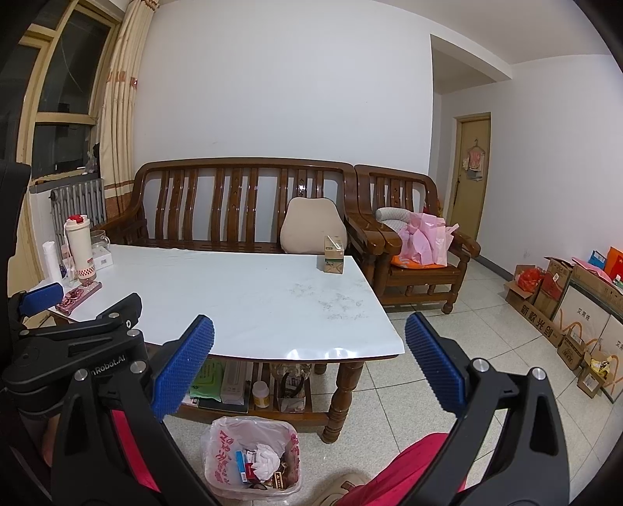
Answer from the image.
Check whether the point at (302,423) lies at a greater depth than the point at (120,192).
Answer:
No
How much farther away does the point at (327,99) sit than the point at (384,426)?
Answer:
0.82 m
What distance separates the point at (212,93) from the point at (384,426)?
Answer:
2.19 m
